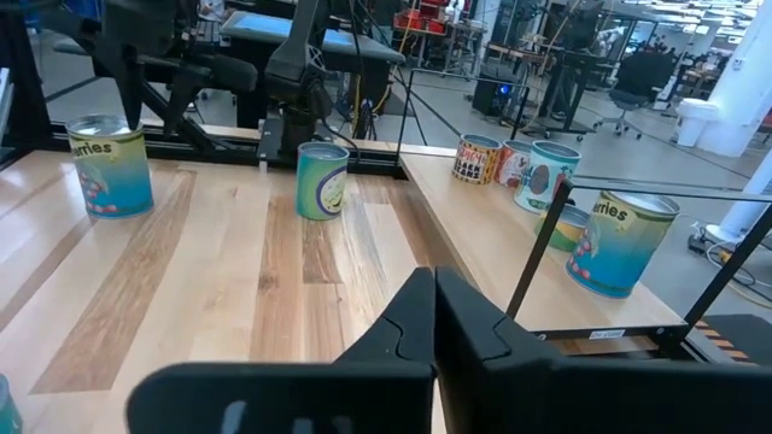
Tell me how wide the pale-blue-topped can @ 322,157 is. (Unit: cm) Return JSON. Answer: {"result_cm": 5.9}
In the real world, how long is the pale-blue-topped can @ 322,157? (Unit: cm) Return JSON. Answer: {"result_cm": 10.2}
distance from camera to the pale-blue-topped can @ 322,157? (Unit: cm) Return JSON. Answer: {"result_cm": 50.5}
